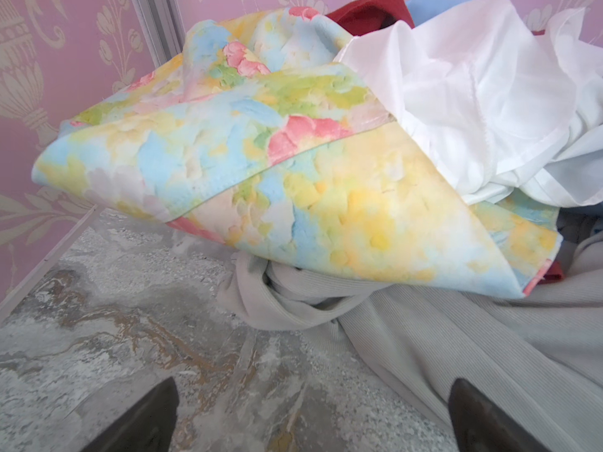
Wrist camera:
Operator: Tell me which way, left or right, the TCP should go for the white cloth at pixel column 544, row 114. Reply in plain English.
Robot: Right, as far as I can tell.
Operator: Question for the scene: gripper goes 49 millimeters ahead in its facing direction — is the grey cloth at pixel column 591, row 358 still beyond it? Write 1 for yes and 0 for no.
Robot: 0
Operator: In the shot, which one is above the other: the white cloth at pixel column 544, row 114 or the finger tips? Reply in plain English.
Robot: The white cloth at pixel column 544, row 114 appears above the finger tips in the shot.
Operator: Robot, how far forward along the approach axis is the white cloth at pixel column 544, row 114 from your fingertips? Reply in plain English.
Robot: Roughly 110 millimeters ahead of the tips.
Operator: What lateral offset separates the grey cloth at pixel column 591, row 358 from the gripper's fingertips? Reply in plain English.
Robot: Close to 118 millimeters right.
